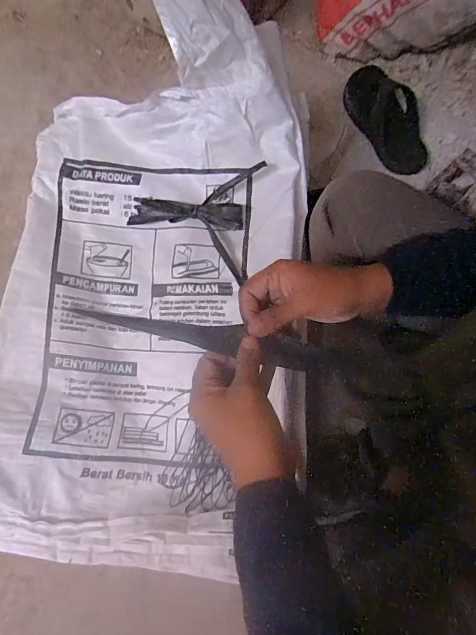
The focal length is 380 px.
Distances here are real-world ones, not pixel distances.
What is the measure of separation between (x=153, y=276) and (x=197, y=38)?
30.3cm

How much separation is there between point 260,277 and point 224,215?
23.1 cm

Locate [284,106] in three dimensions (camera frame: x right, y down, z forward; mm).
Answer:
(62, -282, 503)

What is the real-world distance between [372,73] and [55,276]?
78.4 centimetres

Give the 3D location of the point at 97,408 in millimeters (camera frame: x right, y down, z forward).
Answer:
(-194, 126, 520)

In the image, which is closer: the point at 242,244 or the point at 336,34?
the point at 242,244

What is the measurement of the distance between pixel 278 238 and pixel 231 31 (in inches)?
9.78

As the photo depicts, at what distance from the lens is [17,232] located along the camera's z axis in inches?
31.19

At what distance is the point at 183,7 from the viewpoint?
0.425 meters

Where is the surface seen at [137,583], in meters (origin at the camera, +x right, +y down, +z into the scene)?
(-0.156, 0.410, 0.581)

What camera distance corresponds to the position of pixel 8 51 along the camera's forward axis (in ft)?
3.169

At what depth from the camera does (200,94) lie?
49.9 cm

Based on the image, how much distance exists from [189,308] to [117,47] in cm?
83.5

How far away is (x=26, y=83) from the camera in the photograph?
3.018 feet

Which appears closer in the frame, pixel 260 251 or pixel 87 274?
pixel 260 251

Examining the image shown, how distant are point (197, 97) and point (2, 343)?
423mm

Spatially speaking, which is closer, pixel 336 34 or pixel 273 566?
pixel 273 566

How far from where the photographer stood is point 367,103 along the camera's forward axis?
0.816 m

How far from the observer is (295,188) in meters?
0.515

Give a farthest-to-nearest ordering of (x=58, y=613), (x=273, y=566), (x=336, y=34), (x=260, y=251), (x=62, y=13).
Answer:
1. (x=62, y=13)
2. (x=336, y=34)
3. (x=58, y=613)
4. (x=260, y=251)
5. (x=273, y=566)

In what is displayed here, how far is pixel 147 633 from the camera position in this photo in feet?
1.841

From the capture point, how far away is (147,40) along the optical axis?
37.18 inches

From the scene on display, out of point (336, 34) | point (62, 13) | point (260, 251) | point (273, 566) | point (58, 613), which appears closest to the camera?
point (273, 566)
